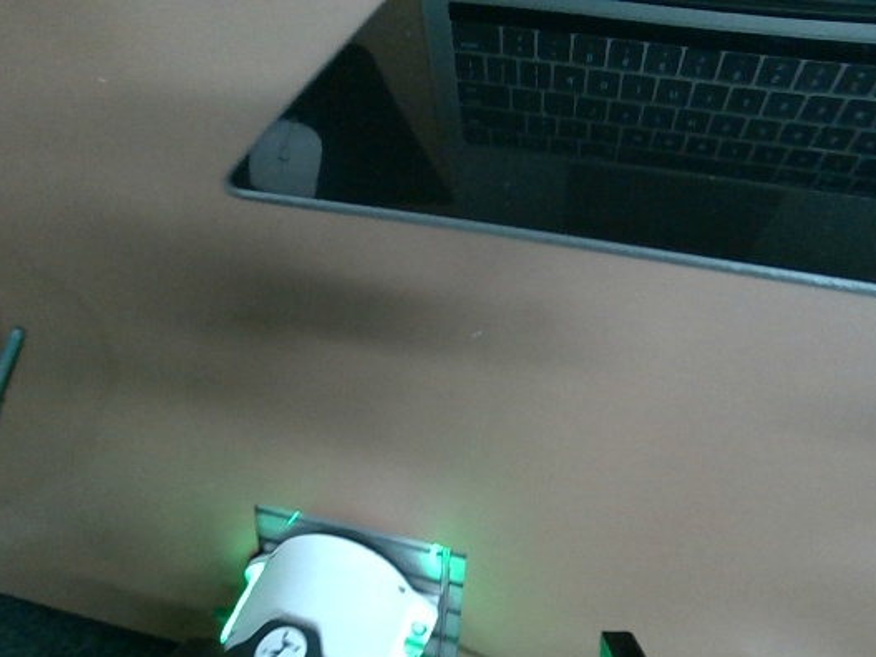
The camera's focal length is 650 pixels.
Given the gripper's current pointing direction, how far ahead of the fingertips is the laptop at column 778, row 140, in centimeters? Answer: It's 17.6 cm.
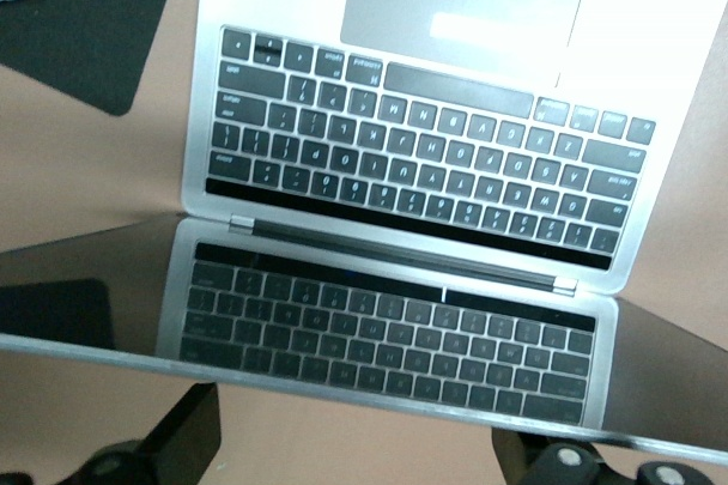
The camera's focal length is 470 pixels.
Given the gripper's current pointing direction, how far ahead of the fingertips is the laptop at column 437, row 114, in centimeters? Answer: It's 13.2 cm.
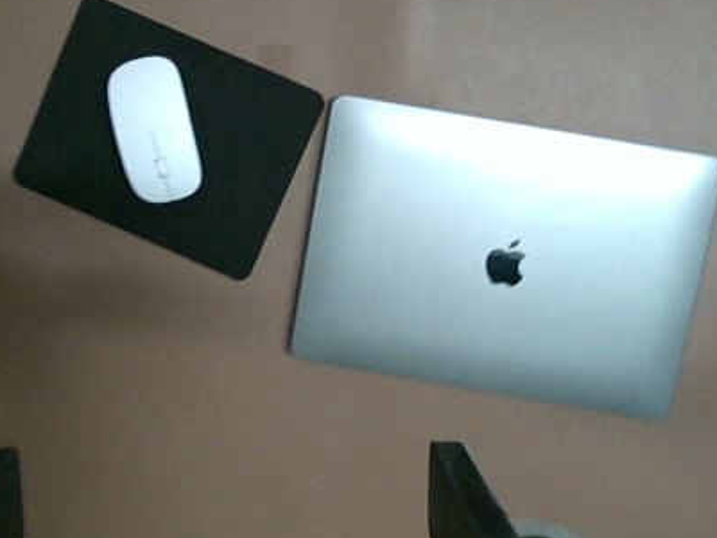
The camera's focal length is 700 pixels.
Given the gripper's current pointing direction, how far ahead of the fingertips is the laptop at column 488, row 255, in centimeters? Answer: It's 37.4 cm.
